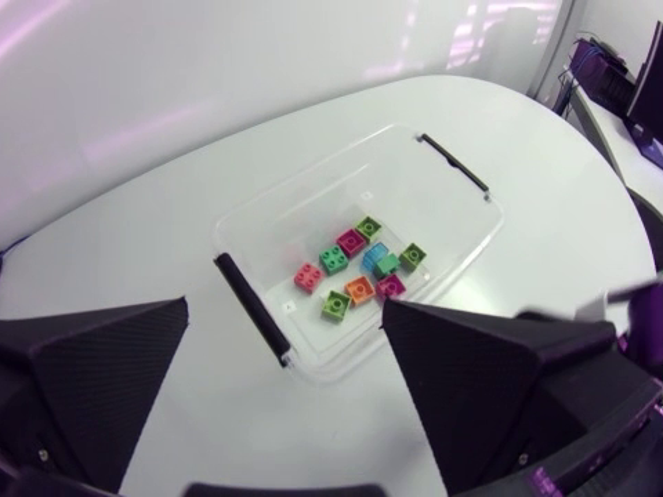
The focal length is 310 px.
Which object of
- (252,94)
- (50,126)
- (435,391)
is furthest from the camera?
(252,94)

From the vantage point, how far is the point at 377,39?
595mm

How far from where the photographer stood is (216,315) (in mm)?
419

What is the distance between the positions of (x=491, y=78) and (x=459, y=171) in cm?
97.9

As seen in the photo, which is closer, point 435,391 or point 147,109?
point 435,391

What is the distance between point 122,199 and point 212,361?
364 mm

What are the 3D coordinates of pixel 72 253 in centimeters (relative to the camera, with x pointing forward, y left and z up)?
(43.6, 47.6, -1.9)

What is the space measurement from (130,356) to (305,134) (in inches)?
23.40

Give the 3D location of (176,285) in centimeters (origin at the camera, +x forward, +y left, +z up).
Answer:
(43.4, 23.4, -5.9)

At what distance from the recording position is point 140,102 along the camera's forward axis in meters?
0.42

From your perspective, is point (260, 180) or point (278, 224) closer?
point (278, 224)

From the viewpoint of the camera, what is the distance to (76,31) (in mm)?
252

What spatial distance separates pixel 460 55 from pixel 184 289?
98.2cm

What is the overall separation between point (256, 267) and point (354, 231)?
16.6 cm

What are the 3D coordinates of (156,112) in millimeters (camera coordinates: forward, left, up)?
(460, 308, 244)

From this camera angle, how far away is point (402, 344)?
10.0 centimetres

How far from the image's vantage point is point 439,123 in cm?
64.7

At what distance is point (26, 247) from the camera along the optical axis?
1.400 ft

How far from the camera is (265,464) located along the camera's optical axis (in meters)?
0.33

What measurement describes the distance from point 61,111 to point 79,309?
342 millimetres

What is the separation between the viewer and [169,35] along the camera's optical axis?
1.175 feet

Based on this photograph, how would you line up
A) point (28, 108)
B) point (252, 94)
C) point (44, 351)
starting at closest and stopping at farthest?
point (44, 351) → point (28, 108) → point (252, 94)

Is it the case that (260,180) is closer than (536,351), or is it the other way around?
(536,351)
